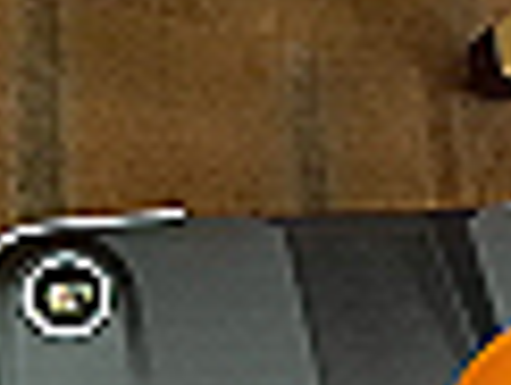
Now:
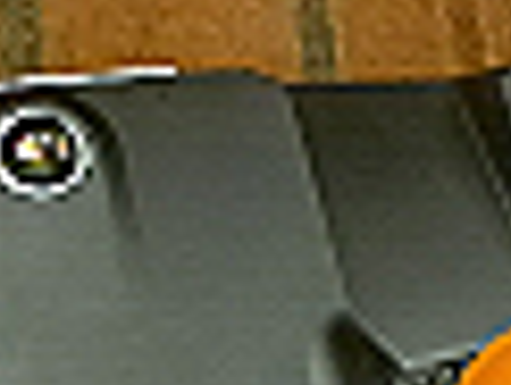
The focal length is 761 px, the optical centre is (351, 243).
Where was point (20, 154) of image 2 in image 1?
[51, 298]
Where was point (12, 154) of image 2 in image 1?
[44, 297]
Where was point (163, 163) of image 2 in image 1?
[175, 304]
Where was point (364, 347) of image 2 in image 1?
out of view
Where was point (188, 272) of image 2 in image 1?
out of view
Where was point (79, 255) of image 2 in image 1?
out of view
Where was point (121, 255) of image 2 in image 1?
out of view
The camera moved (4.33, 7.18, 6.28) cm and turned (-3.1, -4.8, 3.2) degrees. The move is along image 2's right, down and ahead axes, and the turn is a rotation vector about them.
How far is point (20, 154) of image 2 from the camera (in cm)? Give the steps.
Same point in image 1: (51, 298)
Lens distortion: small
Corrected for the turn = (51, 298) rotated by (3.1, 4.8, -3.2) degrees = (125, 270)
Shift in y = 270 − 154 = 116 px
Pixels from centre = 270 − 243 = 27 px
Depth = (focal length × move down − pixels from centre × move ahead) / shift = (761 × 7.18 − 27 × 6.28) / 116 = (5463.98 − 169.56) / 116 = 5294.42 / 116 = 45.6 cm
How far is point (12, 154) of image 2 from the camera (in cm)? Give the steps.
Same point in image 1: (44, 297)
Lens distortion: small
Corrected for the turn = (44, 297) rotated by (3.1, 4.8, -3.2) degrees = (119, 270)
Shift in y = 270 − 154 = 116 px
Pixels from centre = 270 − 243 = 27 px
Depth = (focal length × move down − pixels from centre × move ahead) / shift = (761 × 7.18 − 27 × 6.28) / 116 = (5463.98 − 169.56) / 116 = 5294.42 / 116 = 45.6 cm
